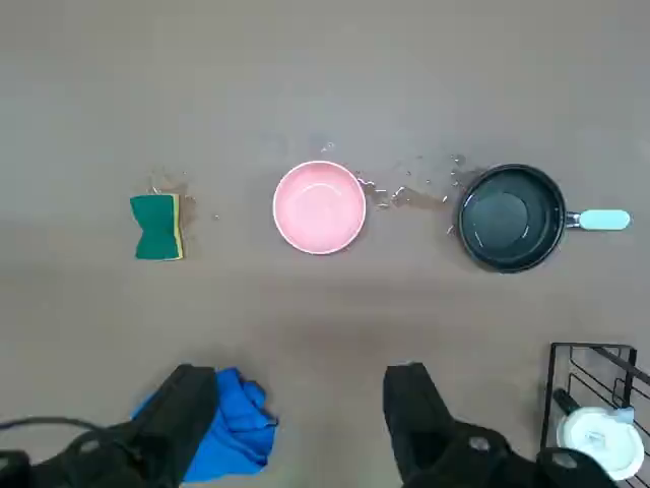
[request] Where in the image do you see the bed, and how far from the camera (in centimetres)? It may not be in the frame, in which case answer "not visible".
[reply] not visible
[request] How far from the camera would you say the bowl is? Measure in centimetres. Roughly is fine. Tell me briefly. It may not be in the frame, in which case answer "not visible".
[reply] Maybe 61 cm.
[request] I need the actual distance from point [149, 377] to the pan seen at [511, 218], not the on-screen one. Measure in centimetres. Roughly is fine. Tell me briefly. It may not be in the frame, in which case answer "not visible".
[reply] Somewhere around 65 cm.
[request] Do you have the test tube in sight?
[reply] No.
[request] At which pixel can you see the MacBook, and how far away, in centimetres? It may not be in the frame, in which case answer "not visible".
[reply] not visible
